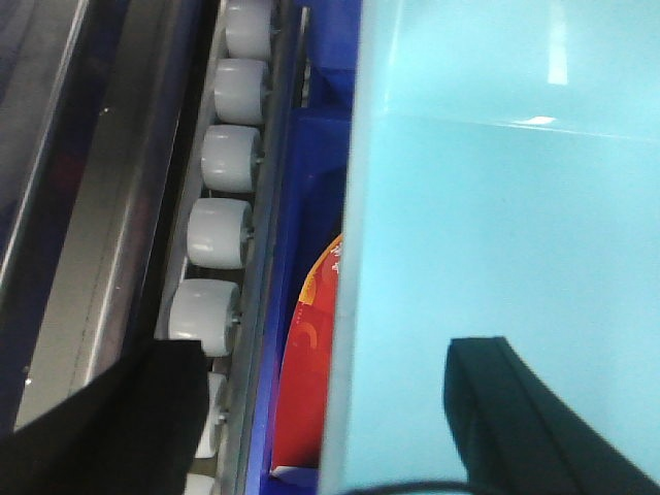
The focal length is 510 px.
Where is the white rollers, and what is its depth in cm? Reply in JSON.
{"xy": [222, 232], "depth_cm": 23.3}
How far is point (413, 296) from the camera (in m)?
0.229
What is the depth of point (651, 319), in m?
0.208
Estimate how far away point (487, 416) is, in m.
0.086
